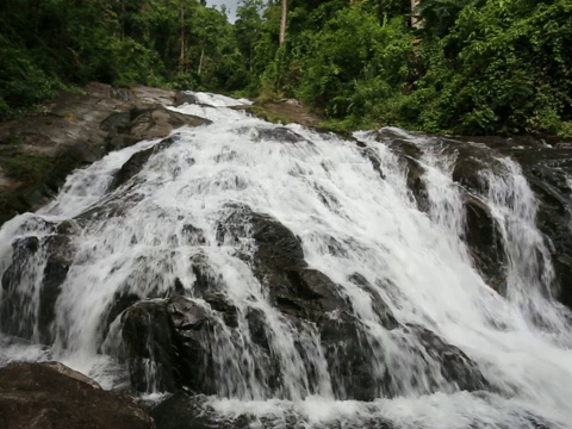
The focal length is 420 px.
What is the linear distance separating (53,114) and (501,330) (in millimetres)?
12943

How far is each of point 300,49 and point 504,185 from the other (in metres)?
19.0

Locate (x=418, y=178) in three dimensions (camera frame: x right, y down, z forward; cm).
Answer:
(289, -79, 923)

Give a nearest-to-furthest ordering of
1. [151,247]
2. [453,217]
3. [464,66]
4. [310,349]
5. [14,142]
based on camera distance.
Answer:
1. [310,349]
2. [151,247]
3. [453,217]
4. [14,142]
5. [464,66]

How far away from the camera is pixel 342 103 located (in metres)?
16.3

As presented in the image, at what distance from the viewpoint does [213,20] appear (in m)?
49.6

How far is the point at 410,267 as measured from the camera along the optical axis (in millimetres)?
7370

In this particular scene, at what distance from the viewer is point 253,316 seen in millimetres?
5520

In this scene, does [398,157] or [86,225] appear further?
[398,157]

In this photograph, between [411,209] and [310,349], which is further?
[411,209]

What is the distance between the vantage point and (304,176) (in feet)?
30.7

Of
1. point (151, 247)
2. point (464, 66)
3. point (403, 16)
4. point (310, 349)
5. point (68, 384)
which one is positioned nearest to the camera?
point (68, 384)

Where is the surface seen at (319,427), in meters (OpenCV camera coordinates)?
(0.37, 2.31, 4.58)

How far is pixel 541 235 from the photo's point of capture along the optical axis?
7.91m

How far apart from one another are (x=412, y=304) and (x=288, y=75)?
64.2 feet

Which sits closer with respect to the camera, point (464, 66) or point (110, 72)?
point (464, 66)

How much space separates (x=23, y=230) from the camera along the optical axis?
24.6ft

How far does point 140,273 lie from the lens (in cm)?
610

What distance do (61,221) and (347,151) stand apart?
653cm

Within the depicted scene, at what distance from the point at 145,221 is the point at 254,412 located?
402 cm

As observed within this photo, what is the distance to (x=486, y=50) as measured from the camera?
1171 cm

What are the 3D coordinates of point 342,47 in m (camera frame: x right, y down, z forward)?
(2.27, -6.74, 16.97)

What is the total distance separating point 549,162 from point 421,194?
8.62 ft
